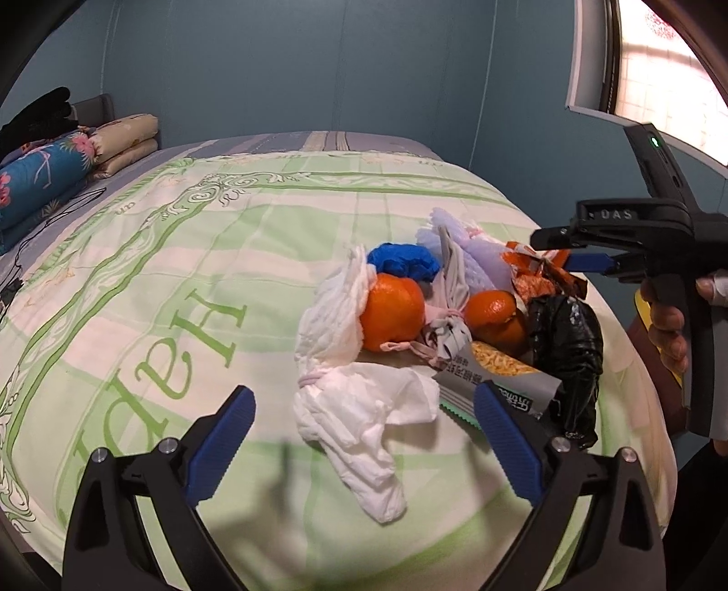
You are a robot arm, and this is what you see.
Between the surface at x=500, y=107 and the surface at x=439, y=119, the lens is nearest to the surface at x=500, y=107.
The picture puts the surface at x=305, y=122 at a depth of 1.36 metres.
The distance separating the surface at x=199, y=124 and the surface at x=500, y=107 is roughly 1.80 metres.
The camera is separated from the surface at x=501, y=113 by 1.07 metres.
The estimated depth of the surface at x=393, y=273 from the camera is 0.23 metres.
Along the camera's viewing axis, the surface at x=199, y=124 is 1.28 metres out.
